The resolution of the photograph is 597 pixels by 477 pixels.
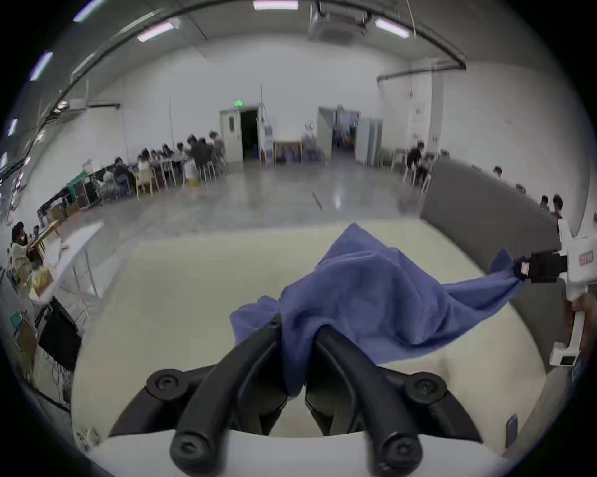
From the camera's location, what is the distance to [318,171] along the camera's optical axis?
465.5 cm

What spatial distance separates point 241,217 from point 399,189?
3.482 metres

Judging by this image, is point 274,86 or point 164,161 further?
point 274,86

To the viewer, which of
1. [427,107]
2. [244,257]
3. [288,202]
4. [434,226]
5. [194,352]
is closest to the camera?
[194,352]

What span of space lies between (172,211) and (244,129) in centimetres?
488.1

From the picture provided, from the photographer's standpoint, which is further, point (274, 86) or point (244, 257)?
point (274, 86)

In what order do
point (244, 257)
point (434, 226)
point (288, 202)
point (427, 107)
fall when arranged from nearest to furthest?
1. point (244, 257)
2. point (434, 226)
3. point (288, 202)
4. point (427, 107)

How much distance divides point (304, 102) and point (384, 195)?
189.54 inches

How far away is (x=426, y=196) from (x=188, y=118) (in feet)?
24.202

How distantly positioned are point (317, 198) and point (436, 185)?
201.0cm

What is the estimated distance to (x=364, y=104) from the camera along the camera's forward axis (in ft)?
17.545

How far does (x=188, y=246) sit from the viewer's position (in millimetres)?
821

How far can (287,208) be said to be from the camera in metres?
2.421

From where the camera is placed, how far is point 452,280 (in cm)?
59.6

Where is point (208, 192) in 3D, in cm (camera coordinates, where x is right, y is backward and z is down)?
(-183.5, -321.9, -96.1)

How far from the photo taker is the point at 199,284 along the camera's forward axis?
2.006 ft

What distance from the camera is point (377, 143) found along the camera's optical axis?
17.596ft

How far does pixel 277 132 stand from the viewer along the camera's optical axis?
18.663 feet

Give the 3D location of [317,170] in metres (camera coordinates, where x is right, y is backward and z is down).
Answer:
(0.552, -4.811, -1.991)

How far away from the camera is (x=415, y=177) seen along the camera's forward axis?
411.0 centimetres

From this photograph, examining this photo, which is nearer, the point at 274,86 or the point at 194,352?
the point at 194,352

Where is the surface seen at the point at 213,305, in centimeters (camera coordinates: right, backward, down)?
(-29.3, -53.7, 22.7)

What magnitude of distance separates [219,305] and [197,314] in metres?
0.084
